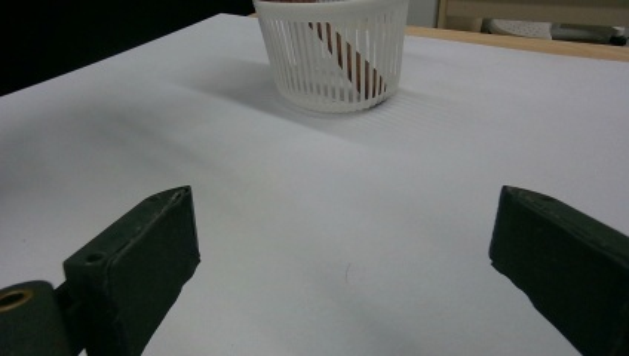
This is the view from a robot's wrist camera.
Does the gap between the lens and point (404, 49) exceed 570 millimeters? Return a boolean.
False

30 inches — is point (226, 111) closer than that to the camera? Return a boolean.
True

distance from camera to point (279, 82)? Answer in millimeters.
310 millimeters.

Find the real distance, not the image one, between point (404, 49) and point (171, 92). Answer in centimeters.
28.6 centimeters.

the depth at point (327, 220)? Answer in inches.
8.1 inches.

